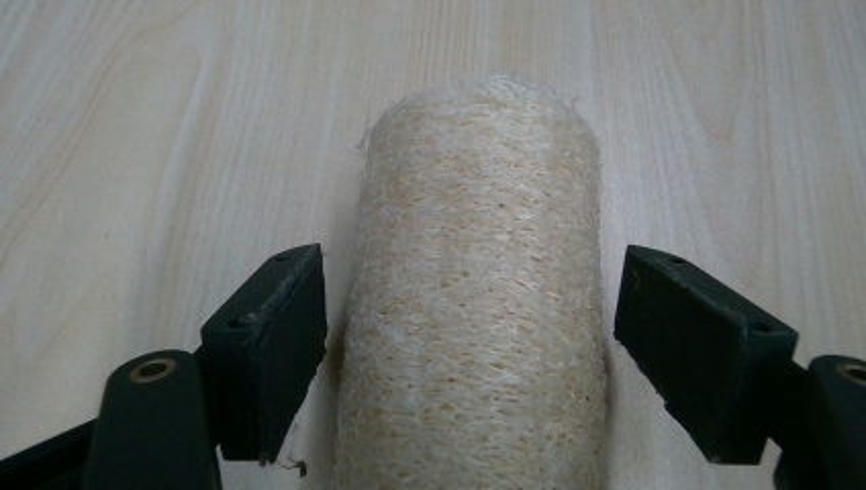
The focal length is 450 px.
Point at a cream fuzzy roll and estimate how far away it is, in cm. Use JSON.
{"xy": [472, 384], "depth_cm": 6.2}
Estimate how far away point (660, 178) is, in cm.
12.7
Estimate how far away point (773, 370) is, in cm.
6.3
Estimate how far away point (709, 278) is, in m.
0.077
